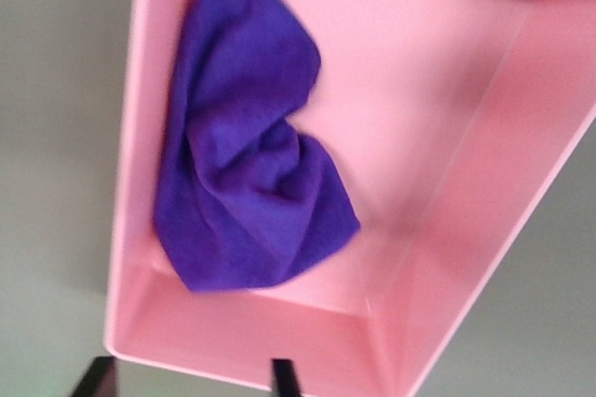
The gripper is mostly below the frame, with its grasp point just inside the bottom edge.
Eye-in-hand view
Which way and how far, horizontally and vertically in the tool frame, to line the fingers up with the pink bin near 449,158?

0.184 metres to the right / 0.075 metres up

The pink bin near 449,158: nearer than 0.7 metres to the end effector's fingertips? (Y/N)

Y

